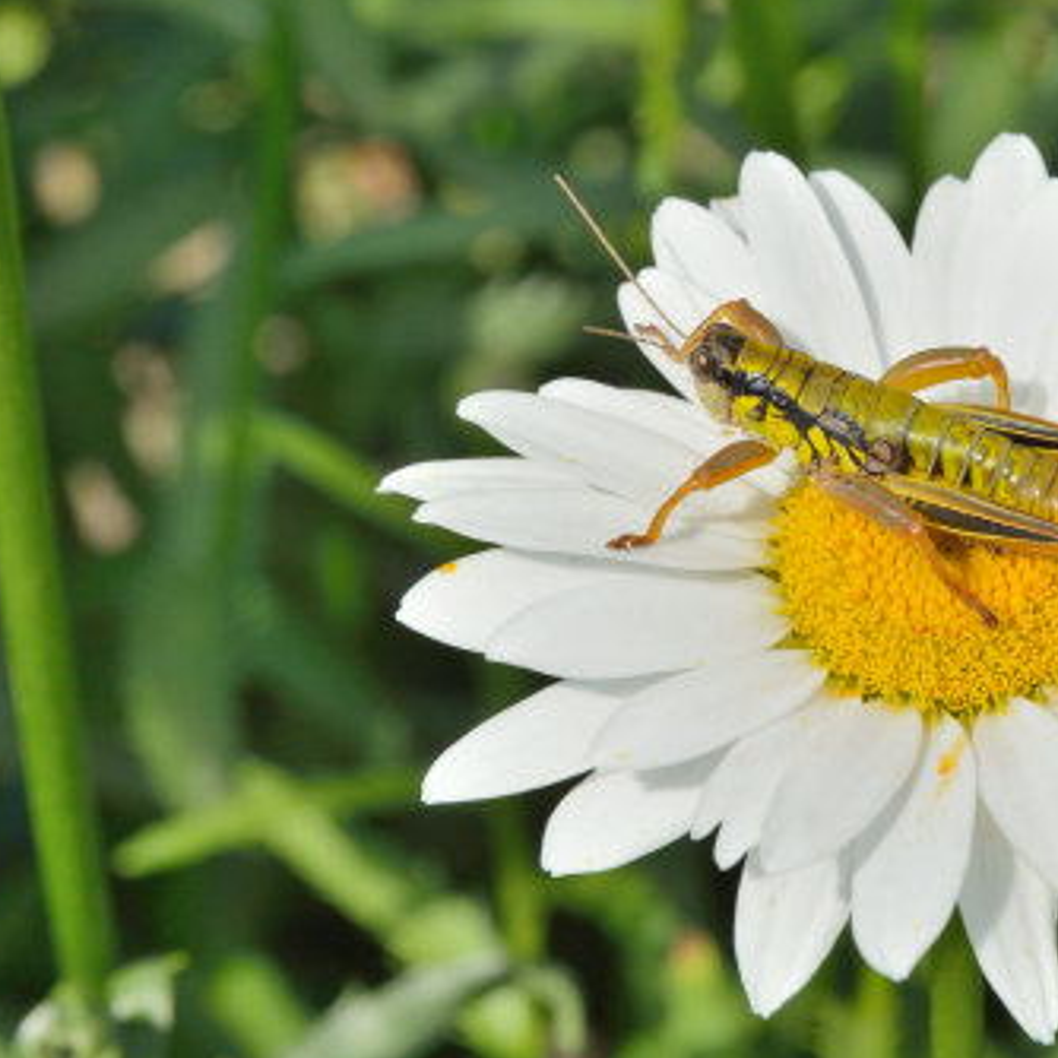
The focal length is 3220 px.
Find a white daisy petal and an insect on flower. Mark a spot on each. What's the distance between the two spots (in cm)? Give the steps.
White daisy petal: at (593, 527), depth ≈ 18.9 cm
Insect on flower: at (910, 445), depth ≈ 19.6 cm
Offset across the image ≈ 1.9 cm
Depth offset = 19.6 − 18.9 = 0.7 cm
Total distance = √(offset across the image² + depth offset²) = √(1.9² + 0.7²) = 2.0 cm
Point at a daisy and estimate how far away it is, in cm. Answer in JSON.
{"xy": [879, 650], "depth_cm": 19.0}
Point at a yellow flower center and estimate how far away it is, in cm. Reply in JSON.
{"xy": [923, 612], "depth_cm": 19.1}
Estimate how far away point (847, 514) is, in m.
0.199
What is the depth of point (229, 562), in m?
0.253
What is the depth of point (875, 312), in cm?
20.6
